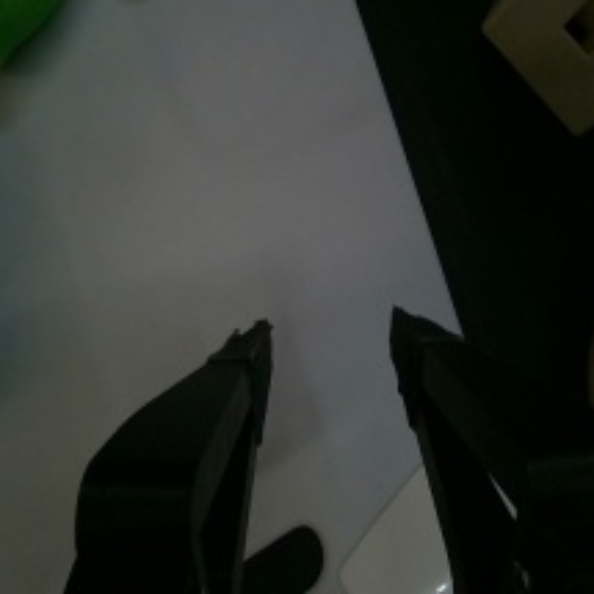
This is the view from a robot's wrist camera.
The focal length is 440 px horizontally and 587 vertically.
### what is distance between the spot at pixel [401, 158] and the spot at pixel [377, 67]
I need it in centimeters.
3.9 centimeters

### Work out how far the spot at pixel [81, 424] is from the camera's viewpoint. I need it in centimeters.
17.9 centimeters

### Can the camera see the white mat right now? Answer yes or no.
yes

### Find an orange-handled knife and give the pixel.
not in this picture

